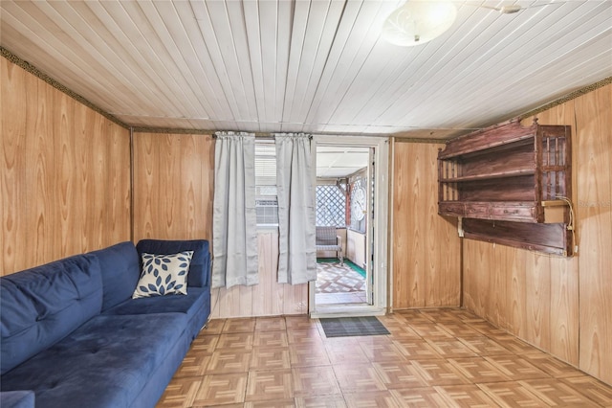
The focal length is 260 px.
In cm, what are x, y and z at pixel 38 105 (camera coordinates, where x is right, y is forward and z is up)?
(-165, 162, 60)

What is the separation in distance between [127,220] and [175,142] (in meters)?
0.95

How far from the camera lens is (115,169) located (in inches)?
97.9

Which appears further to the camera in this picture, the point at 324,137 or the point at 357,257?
the point at 357,257

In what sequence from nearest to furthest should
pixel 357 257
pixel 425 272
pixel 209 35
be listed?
pixel 209 35
pixel 425 272
pixel 357 257

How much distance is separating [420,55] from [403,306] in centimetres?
269

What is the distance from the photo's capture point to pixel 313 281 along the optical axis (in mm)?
2957

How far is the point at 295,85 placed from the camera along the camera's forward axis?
1813mm

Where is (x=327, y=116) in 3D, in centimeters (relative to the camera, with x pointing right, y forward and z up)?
(20, 242, 81)

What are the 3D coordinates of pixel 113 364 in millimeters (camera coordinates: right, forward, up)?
(-949, 1294, -789)

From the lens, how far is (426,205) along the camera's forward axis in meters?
3.15

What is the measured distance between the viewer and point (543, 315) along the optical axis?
2.22 m

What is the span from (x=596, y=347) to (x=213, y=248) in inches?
127

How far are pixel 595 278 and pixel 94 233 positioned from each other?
12.5 feet

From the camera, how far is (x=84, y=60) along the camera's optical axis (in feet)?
4.97

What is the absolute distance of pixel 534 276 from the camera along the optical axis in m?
2.30

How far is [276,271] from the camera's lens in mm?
2979

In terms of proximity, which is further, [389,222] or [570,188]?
[389,222]

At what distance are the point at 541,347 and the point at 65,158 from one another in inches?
158

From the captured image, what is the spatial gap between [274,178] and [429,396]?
2.37 metres

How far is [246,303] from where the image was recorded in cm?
294

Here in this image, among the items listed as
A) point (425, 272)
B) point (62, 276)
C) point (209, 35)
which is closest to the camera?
point (209, 35)

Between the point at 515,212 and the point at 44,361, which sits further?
the point at 515,212
